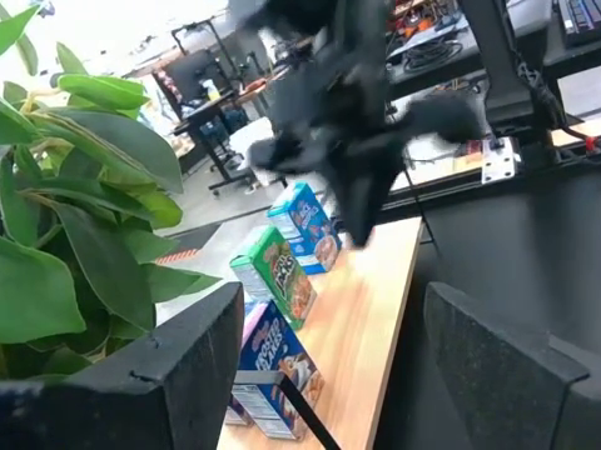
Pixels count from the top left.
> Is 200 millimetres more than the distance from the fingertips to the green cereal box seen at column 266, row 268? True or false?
False.
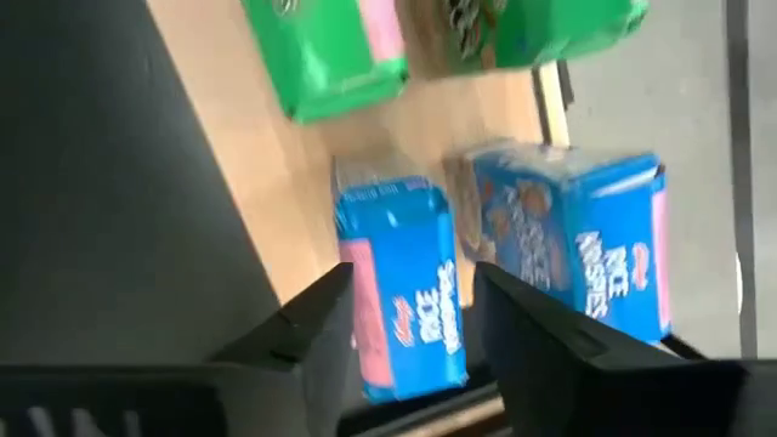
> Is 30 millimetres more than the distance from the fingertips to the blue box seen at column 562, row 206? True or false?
False.
